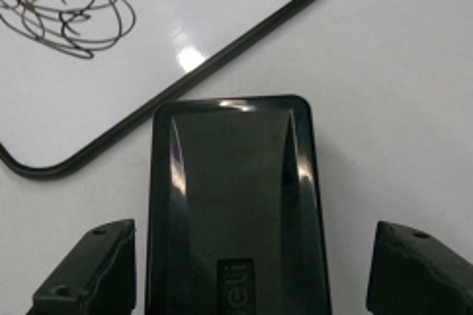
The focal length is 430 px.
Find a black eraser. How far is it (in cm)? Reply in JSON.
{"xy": [241, 276], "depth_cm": 9.3}
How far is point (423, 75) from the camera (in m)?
0.160
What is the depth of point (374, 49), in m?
0.165
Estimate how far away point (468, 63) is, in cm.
16.0
